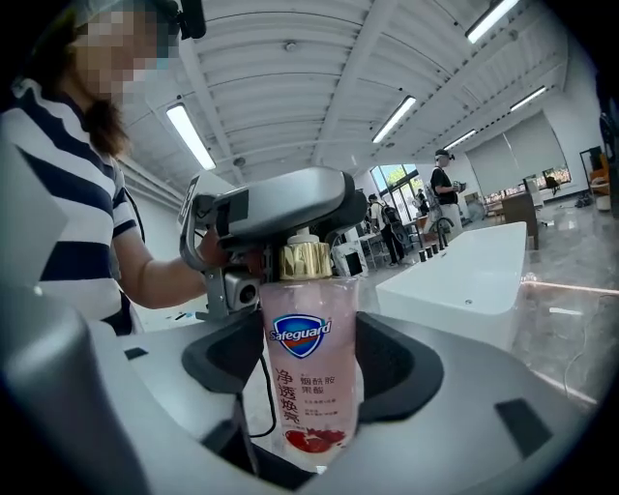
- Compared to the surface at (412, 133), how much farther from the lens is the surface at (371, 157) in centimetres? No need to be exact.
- ~89cm
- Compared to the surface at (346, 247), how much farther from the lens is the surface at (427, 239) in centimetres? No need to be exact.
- ~89cm
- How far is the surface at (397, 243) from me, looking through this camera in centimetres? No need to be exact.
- ~269cm
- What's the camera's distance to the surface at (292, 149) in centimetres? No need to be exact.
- ~265cm
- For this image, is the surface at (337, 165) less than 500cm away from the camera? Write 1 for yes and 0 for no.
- 1
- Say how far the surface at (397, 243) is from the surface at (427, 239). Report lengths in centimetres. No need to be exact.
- ~196cm
